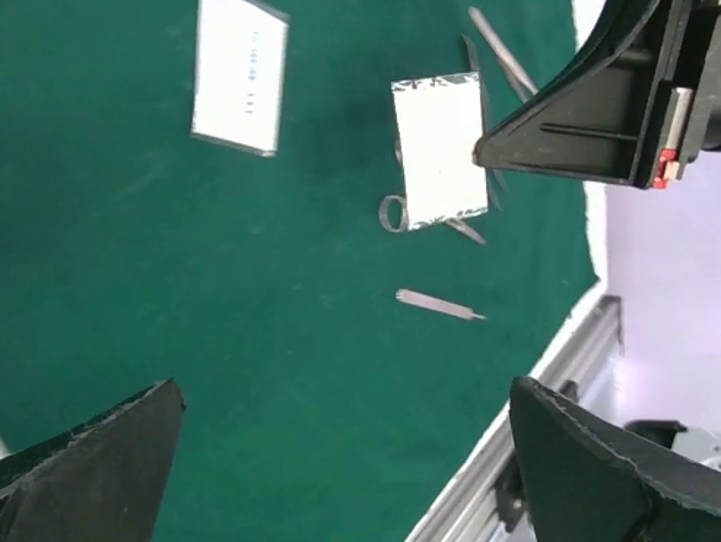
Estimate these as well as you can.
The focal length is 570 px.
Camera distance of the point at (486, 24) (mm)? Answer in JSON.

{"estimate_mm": 449}

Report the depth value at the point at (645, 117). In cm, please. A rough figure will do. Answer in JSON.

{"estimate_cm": 28}

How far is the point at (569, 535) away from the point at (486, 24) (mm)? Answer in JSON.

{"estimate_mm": 428}

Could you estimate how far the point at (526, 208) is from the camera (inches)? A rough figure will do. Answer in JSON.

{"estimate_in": 21}

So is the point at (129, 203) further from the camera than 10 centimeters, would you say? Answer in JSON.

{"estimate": true}

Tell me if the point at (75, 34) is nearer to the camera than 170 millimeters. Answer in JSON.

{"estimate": false}

